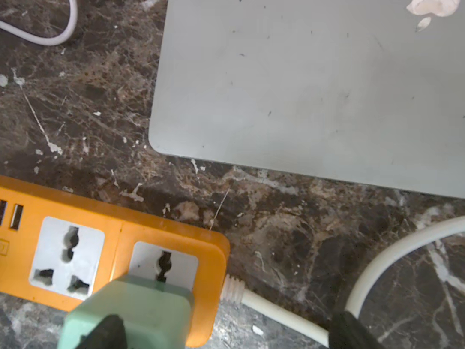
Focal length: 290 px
How far forward until the jaws are level with the silver laptop at x=396, y=66 (centimeters)? Answer: 10.6 cm.
How much left-right adjustment before the fingers are lined up with the silver laptop at x=396, y=66 (centimeters)? Answer: Right: 9.4 cm.
on the wrist cam picture how far up or down is the silver laptop at x=396, y=66 from where the fingers aim
In centimeters, please. Answer: Up: 6.2 cm.
